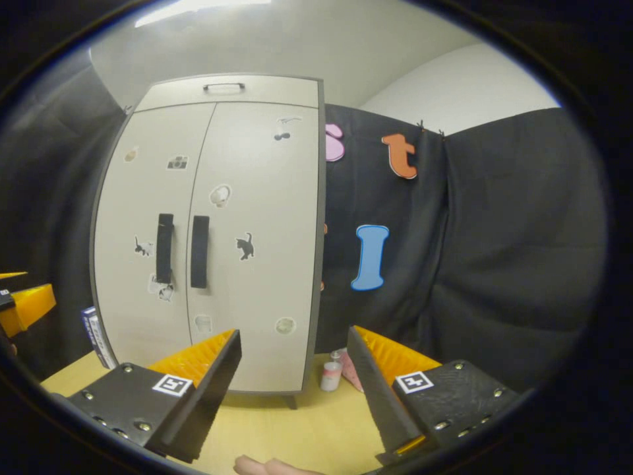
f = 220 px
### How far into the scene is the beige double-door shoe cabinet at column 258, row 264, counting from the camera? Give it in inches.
15.0 inches.

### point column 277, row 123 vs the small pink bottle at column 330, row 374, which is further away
The small pink bottle at column 330, row 374.

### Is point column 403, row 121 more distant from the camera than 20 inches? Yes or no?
Yes.

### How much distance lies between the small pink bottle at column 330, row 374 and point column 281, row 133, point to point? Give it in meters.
0.778 meters.

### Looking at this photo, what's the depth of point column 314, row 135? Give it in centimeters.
42.2 centimeters.

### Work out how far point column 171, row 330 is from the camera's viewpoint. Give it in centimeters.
32.8 centimeters.

